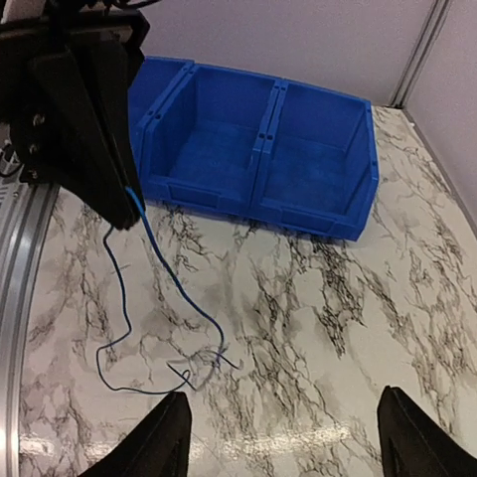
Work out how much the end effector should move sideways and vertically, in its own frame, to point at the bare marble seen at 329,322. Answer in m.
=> Right by 0.058 m; down by 0.190 m
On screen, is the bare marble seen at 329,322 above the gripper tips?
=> Yes
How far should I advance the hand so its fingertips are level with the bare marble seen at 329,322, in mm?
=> 264 mm
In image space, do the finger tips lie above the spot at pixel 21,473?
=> Yes
